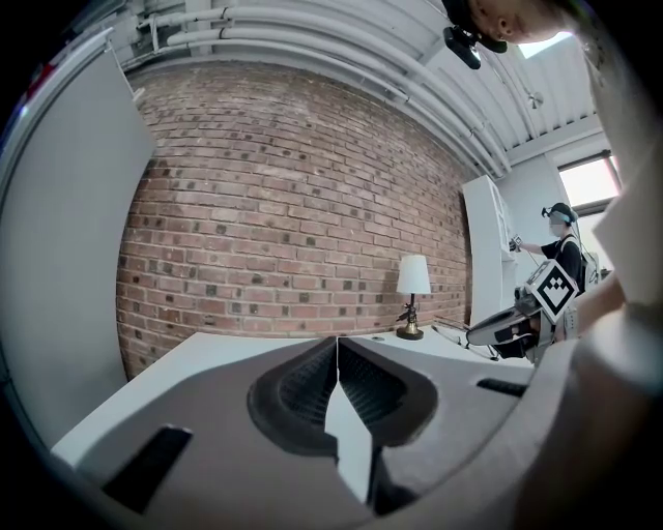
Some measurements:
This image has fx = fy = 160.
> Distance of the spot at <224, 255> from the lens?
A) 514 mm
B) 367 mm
A
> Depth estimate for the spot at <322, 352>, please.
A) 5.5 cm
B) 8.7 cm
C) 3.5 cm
B
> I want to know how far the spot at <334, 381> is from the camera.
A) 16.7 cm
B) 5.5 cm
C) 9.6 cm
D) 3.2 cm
C
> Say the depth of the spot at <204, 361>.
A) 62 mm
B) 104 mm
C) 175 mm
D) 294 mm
D
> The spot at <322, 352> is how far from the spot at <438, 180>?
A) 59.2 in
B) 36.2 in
A
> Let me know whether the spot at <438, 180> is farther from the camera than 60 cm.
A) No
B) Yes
B
